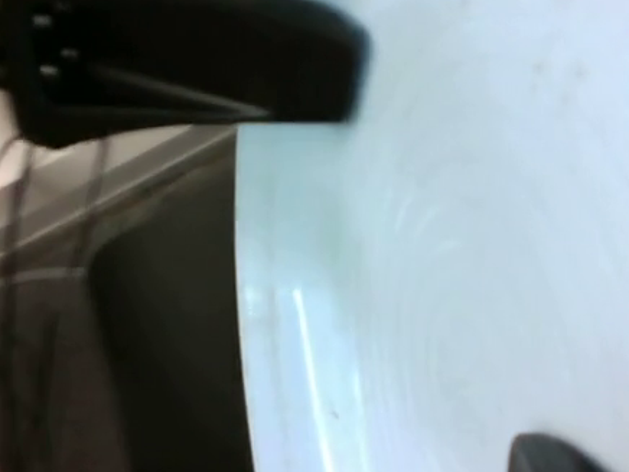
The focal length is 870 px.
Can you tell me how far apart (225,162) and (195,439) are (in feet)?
0.78

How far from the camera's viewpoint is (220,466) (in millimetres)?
493

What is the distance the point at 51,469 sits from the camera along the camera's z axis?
53.1cm

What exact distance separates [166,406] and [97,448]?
4.9cm

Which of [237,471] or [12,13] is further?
[237,471]

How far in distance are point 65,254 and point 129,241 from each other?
0.180 ft

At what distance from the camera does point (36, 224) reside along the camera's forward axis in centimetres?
69.7

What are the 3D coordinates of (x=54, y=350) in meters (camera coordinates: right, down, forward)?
(-0.180, 0.079, 0.599)

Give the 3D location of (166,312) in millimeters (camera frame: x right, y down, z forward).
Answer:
(-100, 52, 587)

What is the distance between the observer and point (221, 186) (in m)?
0.66

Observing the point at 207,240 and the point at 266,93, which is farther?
the point at 207,240

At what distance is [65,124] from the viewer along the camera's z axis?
18.3 cm

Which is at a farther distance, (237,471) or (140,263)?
(140,263)

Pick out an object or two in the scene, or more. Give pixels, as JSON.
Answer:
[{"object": "plate", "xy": [537, 188]}]

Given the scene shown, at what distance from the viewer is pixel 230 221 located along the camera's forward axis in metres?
0.63

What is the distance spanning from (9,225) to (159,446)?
10.87 inches

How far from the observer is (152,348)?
57.0 cm

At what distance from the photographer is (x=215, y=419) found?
516 mm
